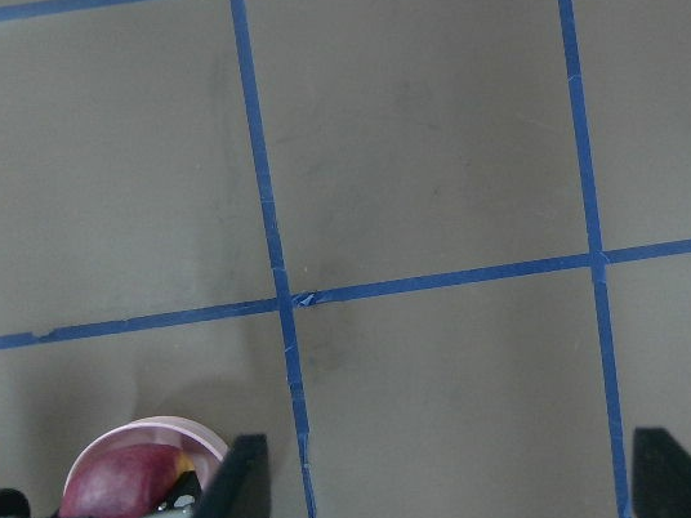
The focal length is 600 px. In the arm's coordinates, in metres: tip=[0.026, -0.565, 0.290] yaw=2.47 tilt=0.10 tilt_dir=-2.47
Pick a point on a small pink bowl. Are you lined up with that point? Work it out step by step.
Small pink bowl: at (181, 433)
Going straight down, the gripper lands at: (413, 306)
Error right in the image: about -0.162 m
Error up in the image: about -0.079 m
Image right, in the arm's axes = (cos(yaw), sin(yaw)) = (cos(2.47), sin(2.47)) = (-0.783, 0.622)
Image up, in the arm's axes = (-sin(yaw), cos(yaw)) = (-0.622, -0.783)
Move = error right * image right + error up * image up = -0.162 * (-0.783, 0.622) + (-0.079) * (-0.622, -0.783) = (0.176, -0.039) m
Target = tip + move = (0.026, -0.565) + (0.176, -0.039) = (0.202, -0.604) m
Length of the move = sqrt(0.176^2 + (-0.039)^2) = 0.180 m
Lined up (within 0.02 m)? 0.180 >= 0.02, so no
